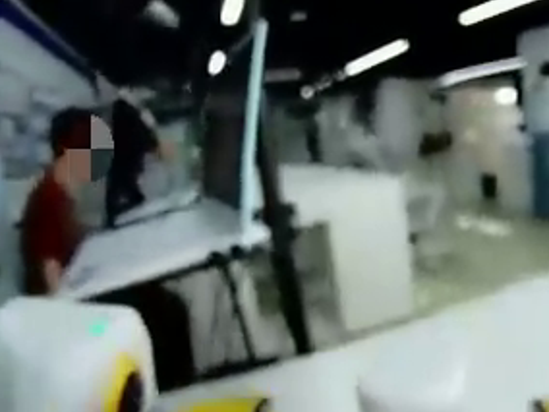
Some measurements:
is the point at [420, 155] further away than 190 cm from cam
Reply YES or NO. YES.
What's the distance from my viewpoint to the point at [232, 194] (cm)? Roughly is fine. 51 cm.
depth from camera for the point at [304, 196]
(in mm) 1883 mm.
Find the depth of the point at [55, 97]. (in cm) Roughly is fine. 355 cm.
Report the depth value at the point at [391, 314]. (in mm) 1940 mm.
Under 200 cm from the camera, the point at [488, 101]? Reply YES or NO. NO.
